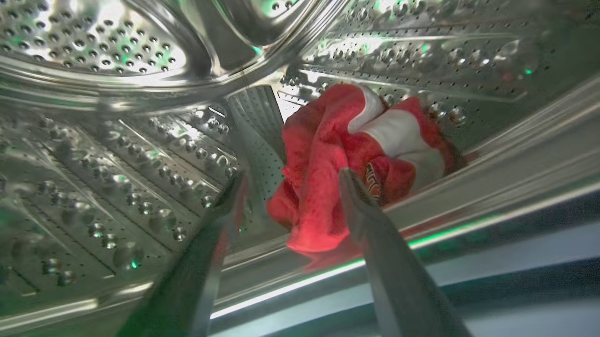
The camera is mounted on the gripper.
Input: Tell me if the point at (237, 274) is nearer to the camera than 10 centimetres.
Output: no
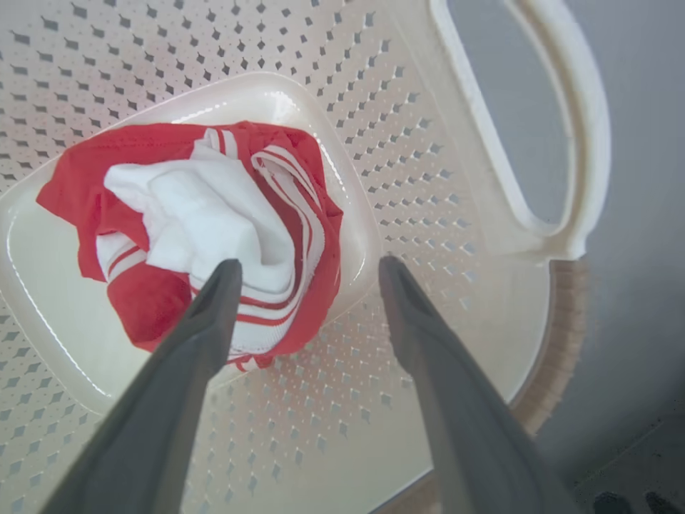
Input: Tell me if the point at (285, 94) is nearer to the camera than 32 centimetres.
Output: yes
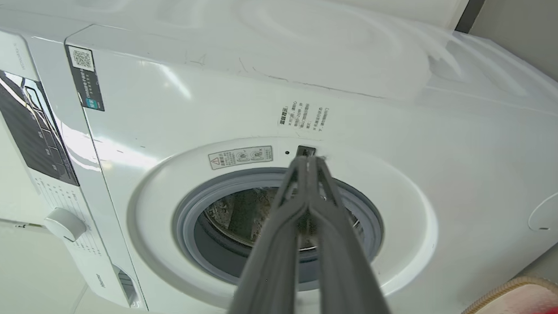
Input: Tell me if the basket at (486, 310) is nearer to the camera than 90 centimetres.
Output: yes
